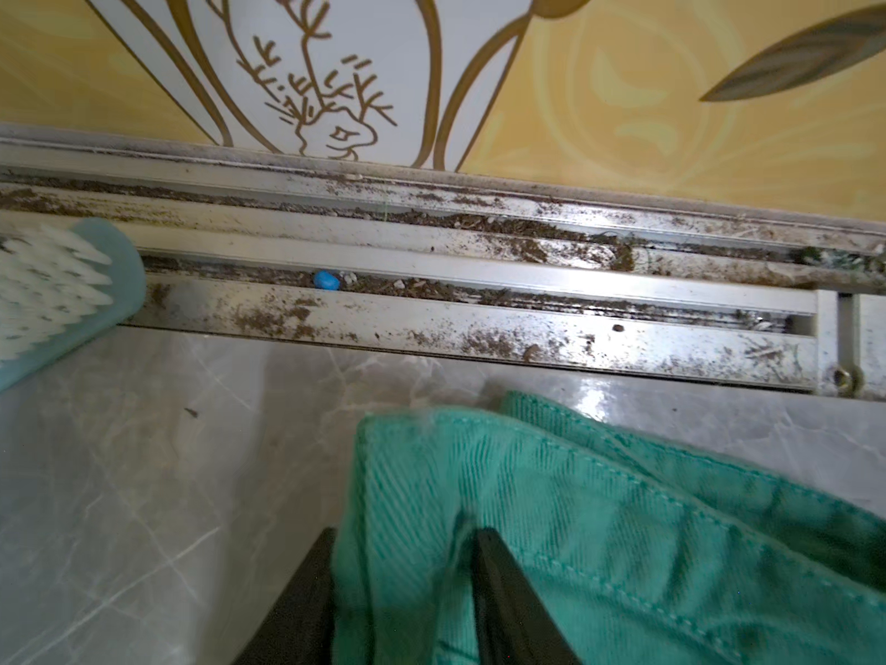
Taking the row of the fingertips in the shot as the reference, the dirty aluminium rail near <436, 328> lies above it.
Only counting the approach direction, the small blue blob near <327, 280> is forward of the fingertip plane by 3.3 inches.
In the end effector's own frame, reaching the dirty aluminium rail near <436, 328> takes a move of 0.6 inches right, 0.8 inches up and 2.9 inches forward.
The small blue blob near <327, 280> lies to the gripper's left.
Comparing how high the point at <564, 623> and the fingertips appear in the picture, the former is lower.
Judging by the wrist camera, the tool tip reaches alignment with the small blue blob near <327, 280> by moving up.
